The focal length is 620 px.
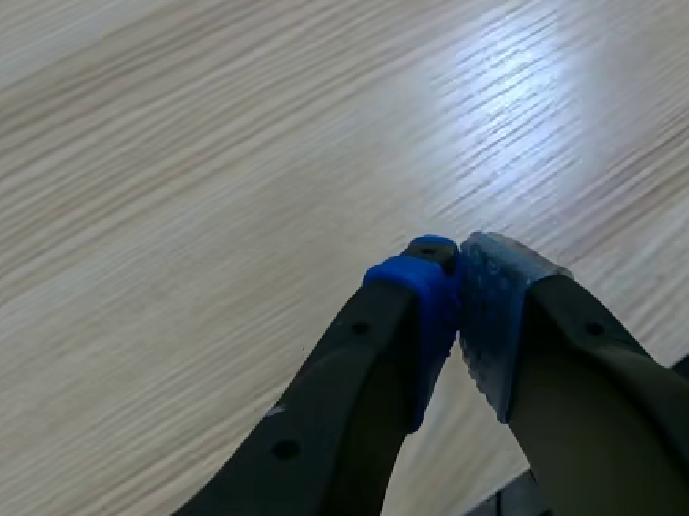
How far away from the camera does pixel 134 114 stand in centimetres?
21.8

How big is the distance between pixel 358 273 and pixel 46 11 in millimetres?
167

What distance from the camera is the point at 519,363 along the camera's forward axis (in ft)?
0.324

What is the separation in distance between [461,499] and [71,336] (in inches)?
4.73

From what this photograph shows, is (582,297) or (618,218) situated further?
(618,218)

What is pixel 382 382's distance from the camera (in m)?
0.084

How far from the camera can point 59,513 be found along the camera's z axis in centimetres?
17.1

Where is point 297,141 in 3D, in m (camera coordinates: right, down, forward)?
(-0.015, -0.038, 0.201)

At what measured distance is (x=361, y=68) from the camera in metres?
0.207

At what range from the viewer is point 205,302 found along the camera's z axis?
0.610ft

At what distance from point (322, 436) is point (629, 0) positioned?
19.3 cm

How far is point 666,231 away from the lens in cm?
16.5

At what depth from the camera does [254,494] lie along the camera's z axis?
61mm

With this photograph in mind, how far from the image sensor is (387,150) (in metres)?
0.193

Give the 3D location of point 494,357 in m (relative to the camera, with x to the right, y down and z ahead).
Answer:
(0.026, 0.017, 0.106)

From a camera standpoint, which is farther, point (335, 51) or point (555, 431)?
point (335, 51)

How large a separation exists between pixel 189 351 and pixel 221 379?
0.043 ft

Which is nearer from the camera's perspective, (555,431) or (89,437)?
(555,431)

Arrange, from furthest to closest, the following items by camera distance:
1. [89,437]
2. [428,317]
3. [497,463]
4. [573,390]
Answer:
[89,437] → [497,463] → [428,317] → [573,390]

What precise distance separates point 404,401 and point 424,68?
0.136 meters

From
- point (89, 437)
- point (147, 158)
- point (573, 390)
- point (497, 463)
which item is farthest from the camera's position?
point (147, 158)

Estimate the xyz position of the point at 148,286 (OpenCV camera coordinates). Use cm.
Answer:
(-5.8, 0.8, 19.1)

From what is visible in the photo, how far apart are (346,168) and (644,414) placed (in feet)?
0.457
